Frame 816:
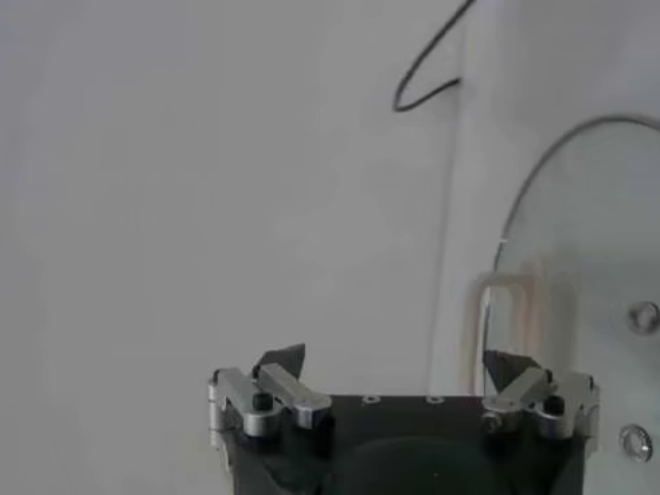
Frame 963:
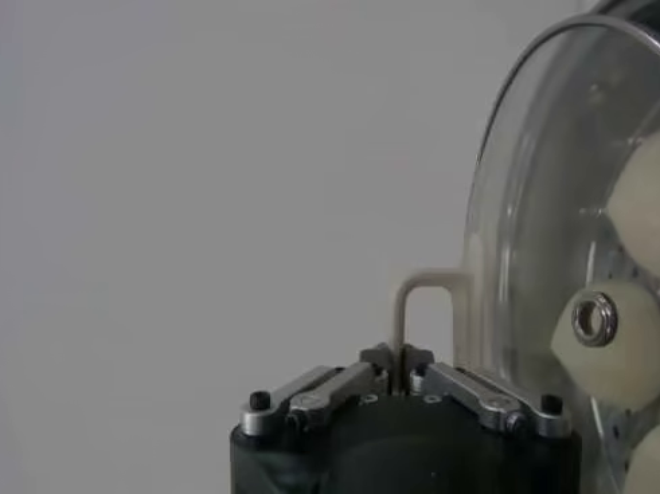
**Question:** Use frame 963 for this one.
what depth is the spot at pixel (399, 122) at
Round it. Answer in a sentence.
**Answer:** The camera is separated from the spot at pixel (399, 122) by 0.61 m.

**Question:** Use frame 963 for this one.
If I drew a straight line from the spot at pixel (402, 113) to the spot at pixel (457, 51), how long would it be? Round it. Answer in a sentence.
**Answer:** From the spot at pixel (402, 113) to the spot at pixel (457, 51) it is 0.13 m.

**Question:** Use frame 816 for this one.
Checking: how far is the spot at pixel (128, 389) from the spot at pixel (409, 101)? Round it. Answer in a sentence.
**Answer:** The distance separating the spot at pixel (128, 389) and the spot at pixel (409, 101) is roughly 0.56 m.

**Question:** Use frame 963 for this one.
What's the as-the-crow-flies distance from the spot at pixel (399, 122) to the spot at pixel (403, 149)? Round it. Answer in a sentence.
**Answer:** The estimated distance from the spot at pixel (403, 149) to the spot at pixel (399, 122) is 0.04 m.

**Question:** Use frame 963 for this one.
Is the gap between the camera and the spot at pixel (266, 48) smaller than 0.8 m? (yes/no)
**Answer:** Yes.

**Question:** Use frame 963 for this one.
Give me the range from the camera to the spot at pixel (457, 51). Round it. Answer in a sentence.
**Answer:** The depth at the spot at pixel (457, 51) is 0.62 m.

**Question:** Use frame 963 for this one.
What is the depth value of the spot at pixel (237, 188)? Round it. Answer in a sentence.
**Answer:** The spot at pixel (237, 188) is at a depth of 0.59 m.

